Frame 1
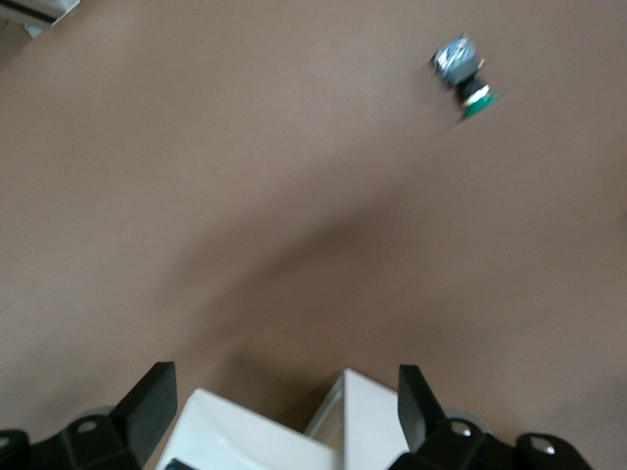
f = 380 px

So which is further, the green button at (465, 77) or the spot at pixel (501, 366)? spot at pixel (501, 366)
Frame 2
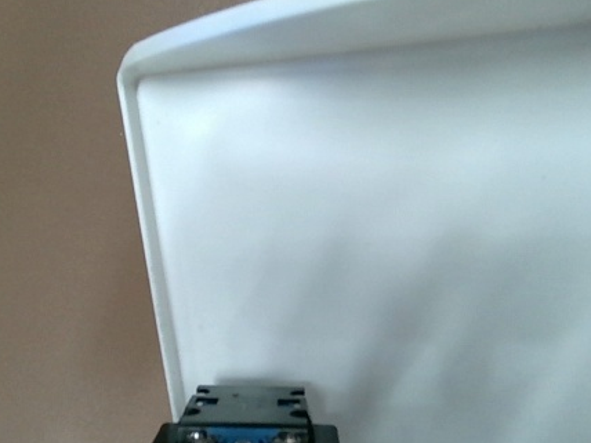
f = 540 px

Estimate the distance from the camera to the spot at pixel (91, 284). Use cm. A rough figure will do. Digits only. 32
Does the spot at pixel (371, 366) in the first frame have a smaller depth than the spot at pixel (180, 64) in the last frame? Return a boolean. false
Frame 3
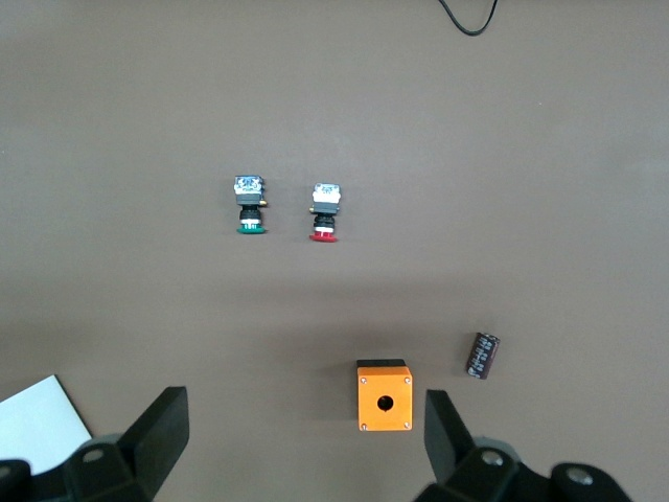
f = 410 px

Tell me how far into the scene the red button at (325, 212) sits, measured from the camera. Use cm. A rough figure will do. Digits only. 56
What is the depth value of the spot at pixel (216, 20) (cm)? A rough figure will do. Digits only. 55
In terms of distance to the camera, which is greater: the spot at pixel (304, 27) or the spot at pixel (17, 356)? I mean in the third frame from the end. spot at pixel (17, 356)
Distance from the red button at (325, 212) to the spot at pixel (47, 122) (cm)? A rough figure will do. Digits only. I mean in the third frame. 42
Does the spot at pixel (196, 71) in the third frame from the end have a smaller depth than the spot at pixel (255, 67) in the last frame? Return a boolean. true
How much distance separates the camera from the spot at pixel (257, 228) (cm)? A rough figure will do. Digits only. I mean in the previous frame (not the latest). 17
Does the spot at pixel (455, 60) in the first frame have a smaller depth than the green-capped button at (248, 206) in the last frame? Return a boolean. true
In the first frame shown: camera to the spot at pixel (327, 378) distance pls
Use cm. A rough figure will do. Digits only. 54
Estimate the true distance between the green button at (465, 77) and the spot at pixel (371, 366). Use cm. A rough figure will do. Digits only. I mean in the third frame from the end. 39
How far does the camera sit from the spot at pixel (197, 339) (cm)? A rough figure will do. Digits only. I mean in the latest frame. 60
